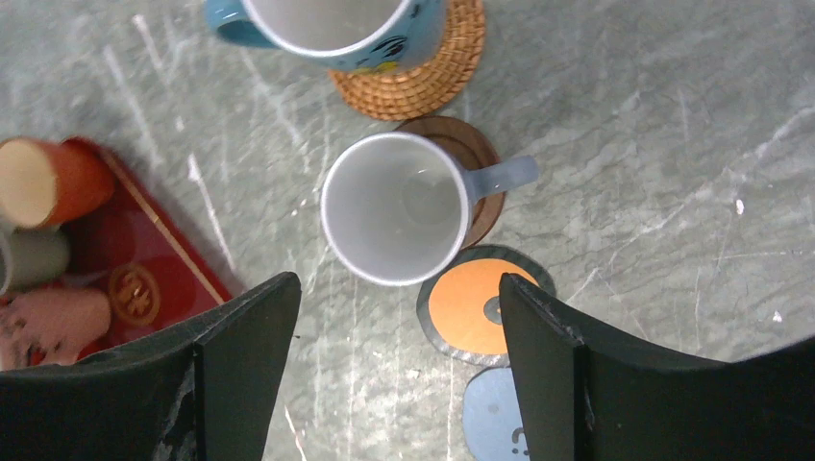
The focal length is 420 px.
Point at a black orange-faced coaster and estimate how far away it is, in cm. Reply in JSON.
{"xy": [456, 303], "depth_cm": 28.1}
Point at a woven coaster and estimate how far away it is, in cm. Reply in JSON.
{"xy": [400, 96], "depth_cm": 26.6}
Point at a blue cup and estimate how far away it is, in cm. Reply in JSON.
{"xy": [403, 29], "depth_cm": 16.5}
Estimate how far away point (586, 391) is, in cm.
7.4
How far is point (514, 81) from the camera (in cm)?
25.3
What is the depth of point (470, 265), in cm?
27.5
